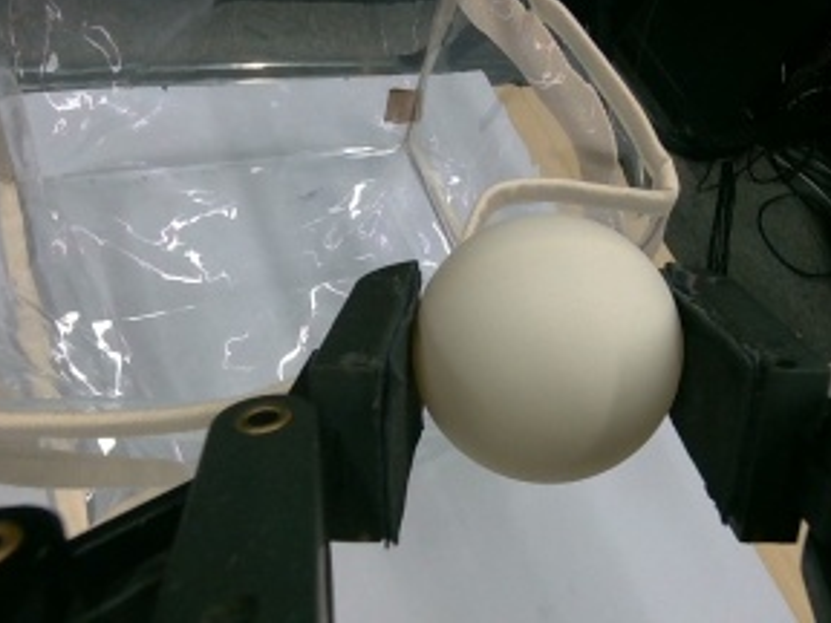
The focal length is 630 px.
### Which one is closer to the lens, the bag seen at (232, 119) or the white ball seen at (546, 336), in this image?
the white ball

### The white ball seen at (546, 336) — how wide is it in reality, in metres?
~0.037 metres

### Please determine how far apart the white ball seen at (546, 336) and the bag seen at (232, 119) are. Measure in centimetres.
~39.3 centimetres

